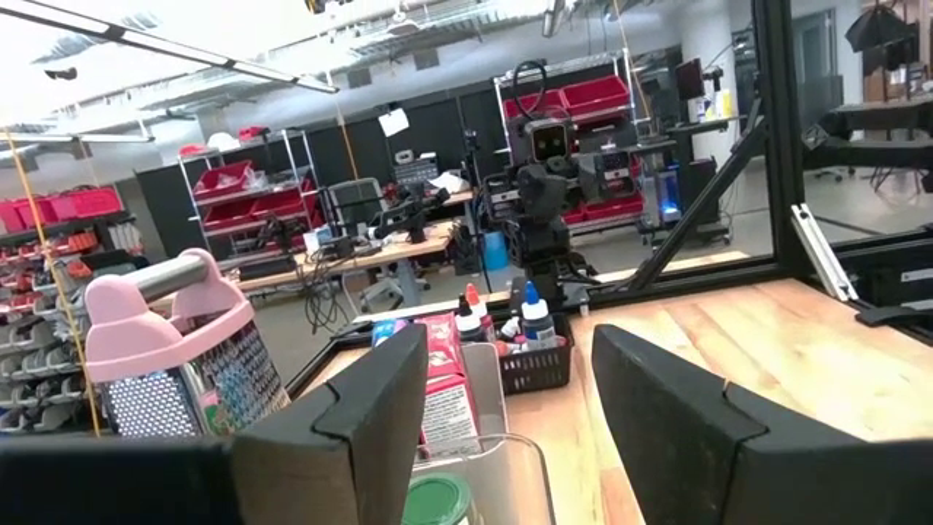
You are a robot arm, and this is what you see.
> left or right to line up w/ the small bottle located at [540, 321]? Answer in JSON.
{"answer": "right"}
